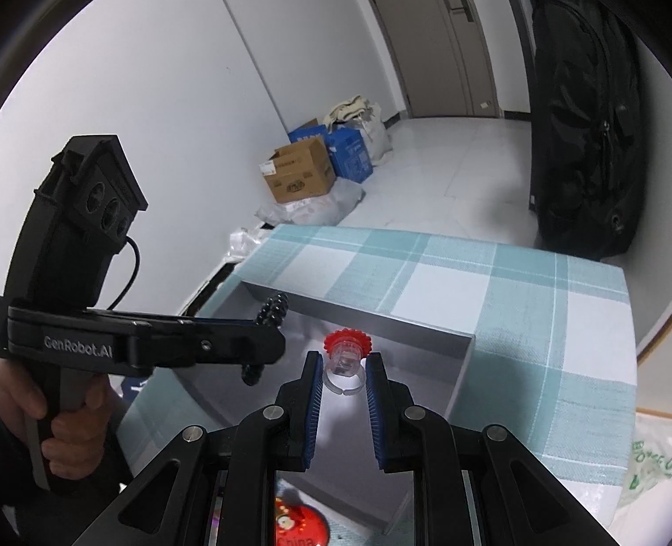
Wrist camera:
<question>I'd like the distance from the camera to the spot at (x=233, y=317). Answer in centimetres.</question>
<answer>approx. 21.1 centimetres</answer>
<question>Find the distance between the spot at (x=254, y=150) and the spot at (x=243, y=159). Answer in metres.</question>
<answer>approx. 0.078 metres</answer>
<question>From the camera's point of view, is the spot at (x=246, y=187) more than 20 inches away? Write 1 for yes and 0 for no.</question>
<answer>1</answer>
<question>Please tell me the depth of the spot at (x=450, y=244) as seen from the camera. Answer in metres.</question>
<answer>approx. 0.251 metres</answer>
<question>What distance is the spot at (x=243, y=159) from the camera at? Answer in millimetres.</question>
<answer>approx. 1092 millimetres</answer>
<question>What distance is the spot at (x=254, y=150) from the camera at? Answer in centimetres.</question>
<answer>approx. 112.5 centimetres</answer>
